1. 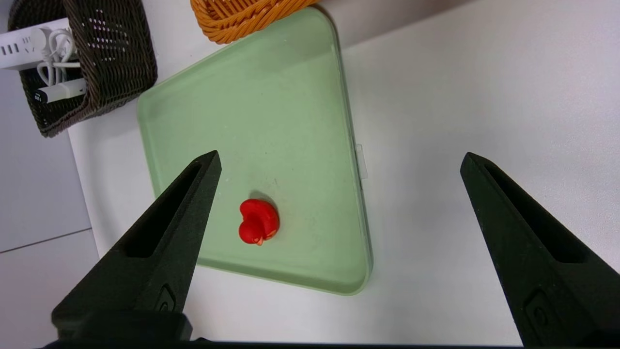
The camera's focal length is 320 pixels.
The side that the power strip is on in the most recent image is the left.
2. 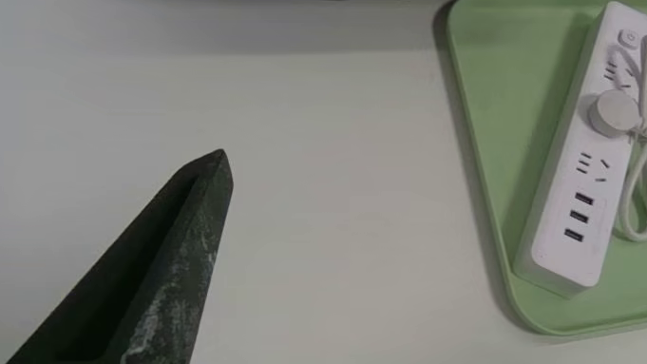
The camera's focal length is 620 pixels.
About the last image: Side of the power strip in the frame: right.
